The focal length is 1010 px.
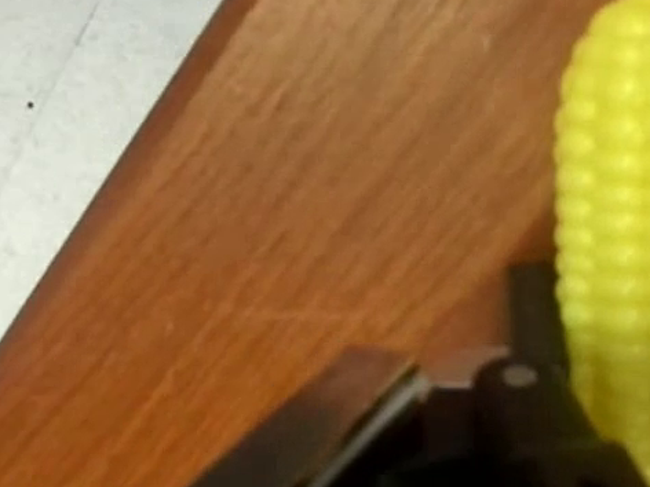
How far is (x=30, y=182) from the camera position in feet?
3.531

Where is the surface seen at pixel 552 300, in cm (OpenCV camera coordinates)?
(3.7, 0.9, 16.1)

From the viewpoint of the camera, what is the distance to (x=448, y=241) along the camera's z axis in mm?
193

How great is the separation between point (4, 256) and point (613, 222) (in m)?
1.037

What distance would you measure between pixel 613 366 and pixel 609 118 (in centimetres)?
3.7

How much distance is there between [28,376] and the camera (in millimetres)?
224

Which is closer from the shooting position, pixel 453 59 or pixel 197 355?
pixel 453 59

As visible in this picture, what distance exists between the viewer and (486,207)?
18.9cm

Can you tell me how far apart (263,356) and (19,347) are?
0.052 metres

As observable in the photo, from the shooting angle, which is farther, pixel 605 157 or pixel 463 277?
pixel 463 277

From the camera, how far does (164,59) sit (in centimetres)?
99.1

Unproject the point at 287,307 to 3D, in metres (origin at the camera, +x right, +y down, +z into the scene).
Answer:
(-0.007, 0.013, 0.205)

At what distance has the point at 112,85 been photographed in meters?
1.015

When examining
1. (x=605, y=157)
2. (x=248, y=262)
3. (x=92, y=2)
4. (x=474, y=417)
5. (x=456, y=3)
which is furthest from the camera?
(x=92, y=2)

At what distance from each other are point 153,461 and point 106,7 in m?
0.828

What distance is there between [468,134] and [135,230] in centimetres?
6.9

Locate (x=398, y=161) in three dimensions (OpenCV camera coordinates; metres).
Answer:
(0.014, -0.015, 0.189)

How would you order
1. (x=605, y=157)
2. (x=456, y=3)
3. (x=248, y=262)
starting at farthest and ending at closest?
(x=248, y=262) > (x=456, y=3) > (x=605, y=157)

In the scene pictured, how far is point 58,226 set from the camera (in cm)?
108.4

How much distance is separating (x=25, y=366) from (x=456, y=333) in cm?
9.1

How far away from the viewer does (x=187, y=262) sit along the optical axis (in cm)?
20.6

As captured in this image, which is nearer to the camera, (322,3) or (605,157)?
(605,157)

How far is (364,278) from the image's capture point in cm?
19.9
